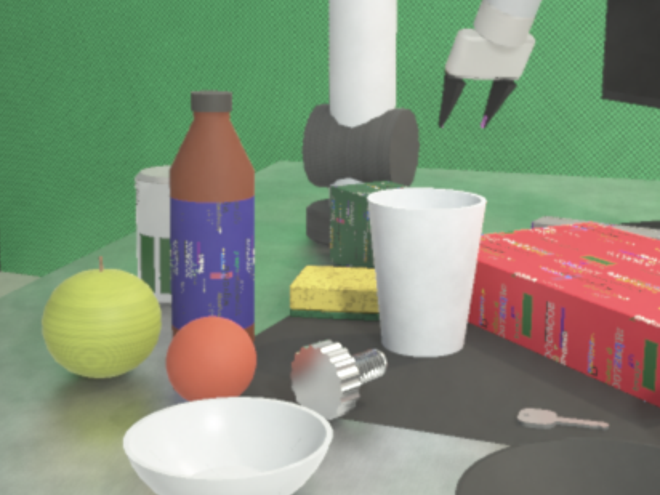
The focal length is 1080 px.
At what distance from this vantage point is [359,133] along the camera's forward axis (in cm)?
112.7

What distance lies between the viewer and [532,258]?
870 mm

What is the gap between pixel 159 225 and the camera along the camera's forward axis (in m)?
0.913

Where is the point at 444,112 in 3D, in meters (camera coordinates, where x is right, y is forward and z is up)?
(0.156, 1.460, 0.183)

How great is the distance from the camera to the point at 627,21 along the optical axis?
1.294m

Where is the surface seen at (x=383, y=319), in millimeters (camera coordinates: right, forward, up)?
(41, 815, -54)

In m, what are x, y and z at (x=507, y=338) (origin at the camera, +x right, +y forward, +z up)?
(0.138, 0.841, -0.071)

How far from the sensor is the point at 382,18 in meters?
1.109

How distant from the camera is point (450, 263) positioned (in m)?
0.781

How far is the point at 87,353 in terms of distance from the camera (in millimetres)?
729

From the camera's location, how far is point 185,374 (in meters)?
0.683

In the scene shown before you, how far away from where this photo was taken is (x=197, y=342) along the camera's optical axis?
68.4cm
